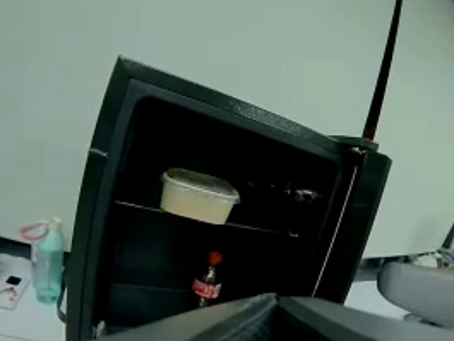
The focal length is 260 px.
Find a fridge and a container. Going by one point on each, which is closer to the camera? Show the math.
Fridge: at (300, 225), depth ≈ 45.8 cm
Container: at (189, 194), depth ≈ 34.2 cm
Comparison: 34.2 < 45.8
Closer: container
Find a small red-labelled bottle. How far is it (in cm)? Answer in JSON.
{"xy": [204, 288], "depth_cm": 51.0}
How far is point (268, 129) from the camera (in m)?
0.346
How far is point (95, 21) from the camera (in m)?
0.648
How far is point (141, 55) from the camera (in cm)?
73.4
